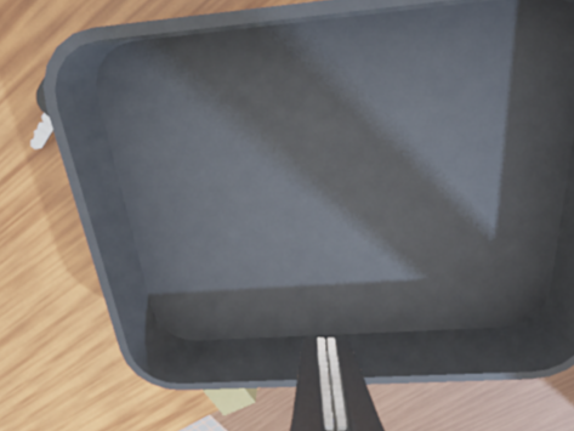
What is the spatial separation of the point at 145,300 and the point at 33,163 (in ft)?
0.37

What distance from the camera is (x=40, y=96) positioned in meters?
0.24

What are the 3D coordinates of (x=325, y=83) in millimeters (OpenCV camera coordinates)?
(21, -73, 232)

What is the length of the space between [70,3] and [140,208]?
0.392ft

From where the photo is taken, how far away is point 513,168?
24.4cm

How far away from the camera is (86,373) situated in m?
0.33

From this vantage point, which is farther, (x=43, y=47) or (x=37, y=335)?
(x=37, y=335)

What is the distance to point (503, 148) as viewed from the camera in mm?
240

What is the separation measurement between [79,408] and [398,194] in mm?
302

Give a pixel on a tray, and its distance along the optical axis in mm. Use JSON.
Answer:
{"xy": [357, 181], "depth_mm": 252}

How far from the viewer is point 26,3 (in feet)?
0.75

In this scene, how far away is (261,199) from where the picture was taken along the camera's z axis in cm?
26.0

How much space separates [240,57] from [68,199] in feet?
0.47

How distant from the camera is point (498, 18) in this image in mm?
216

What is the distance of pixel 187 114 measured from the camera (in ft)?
0.80

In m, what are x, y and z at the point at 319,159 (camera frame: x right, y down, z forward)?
(0.019, -0.033, 0.249)
